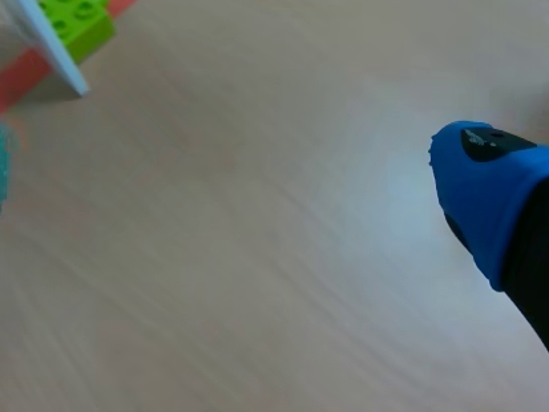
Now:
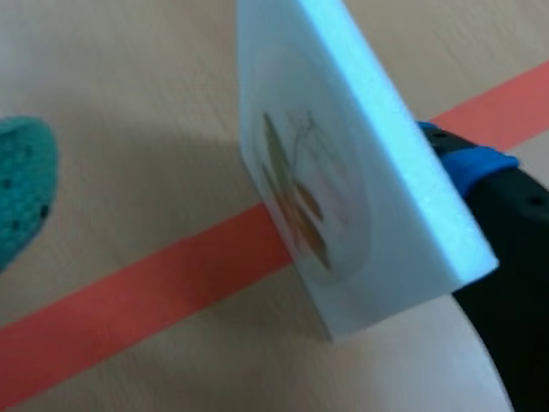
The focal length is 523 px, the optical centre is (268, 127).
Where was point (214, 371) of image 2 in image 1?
[24, 130]
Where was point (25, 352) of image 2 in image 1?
out of view
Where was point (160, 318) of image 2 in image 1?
out of view
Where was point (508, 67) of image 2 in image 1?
out of view
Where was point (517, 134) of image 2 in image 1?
out of view
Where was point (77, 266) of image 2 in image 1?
out of view
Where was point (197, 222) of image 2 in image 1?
out of view
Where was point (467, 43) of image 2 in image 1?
out of view
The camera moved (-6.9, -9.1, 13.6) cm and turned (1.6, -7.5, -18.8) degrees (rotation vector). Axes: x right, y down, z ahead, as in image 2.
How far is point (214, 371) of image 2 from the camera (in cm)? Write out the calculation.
Match in image 1: (24, 130)
Lens distortion: small
With the camera's turn undone = (24, 130) rotated by (-1.6, 7.5, 18.8) degrees = (111, 80)
Parallax in y = 80 - 371 = -291 px
Pixels from centre = 80 - 127 = -47 px
Depth = (focal length * move down - pixels from centre * move ahead) / parallax = (523 * (-9.1) - (-47) * 13.6) / (-291) = (-4759.3 - (-639.2)) / (-291) = -4120.1 / (-291) = 14.2 cm
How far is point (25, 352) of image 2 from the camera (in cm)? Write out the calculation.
Match in image 1: out of view, so can't triangulate
Depth by eye: about 14.2 cm
